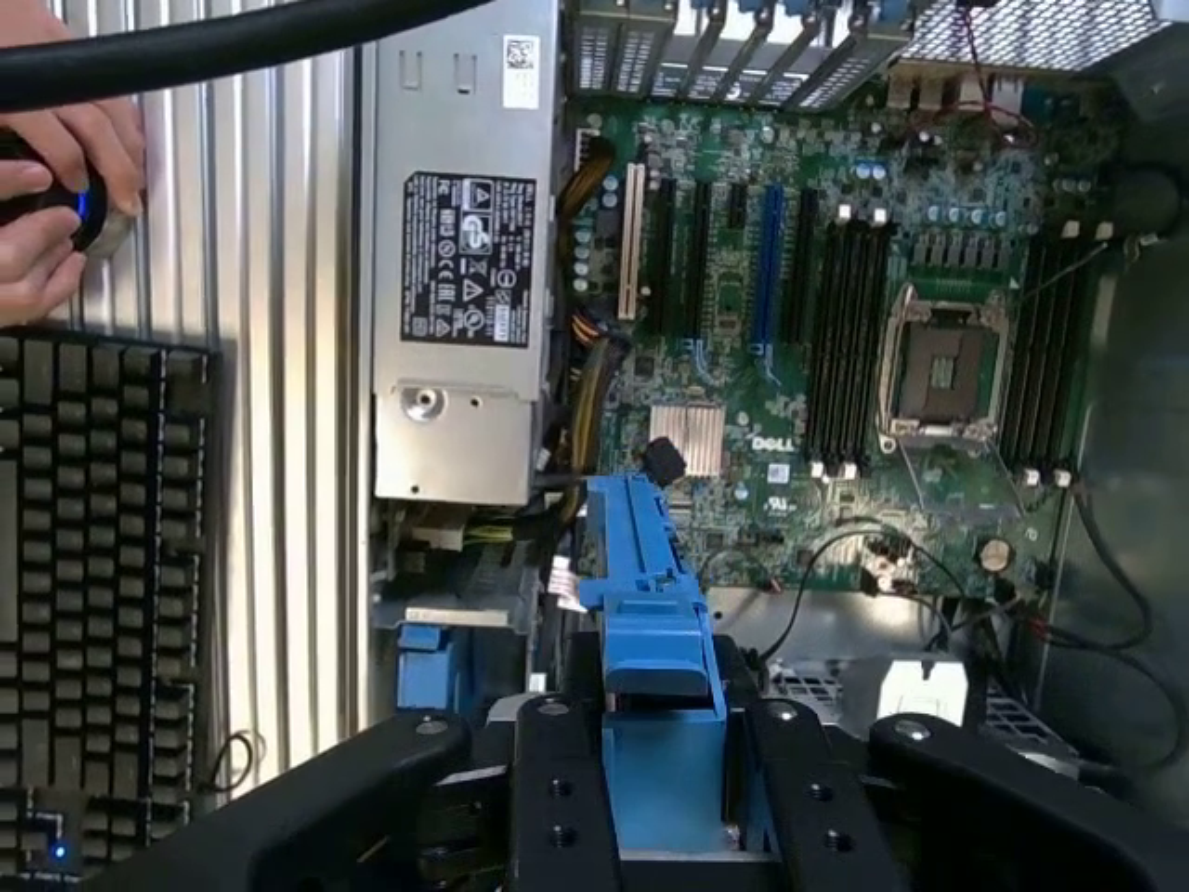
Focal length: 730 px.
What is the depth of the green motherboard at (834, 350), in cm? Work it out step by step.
Real span ≈ 25.6 cm
Edge pixels: (826, 537), (845, 111)
Span in pixels = sqrt((845 - 826)^2 + (537 - 111)^2) = 426 px
Distance from the camera = focal length * real span / span in pixels = 730 * 25.6 / 426 = 43.9 cm
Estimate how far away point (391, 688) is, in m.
0.345
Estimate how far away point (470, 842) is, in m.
0.101
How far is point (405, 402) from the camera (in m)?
0.294
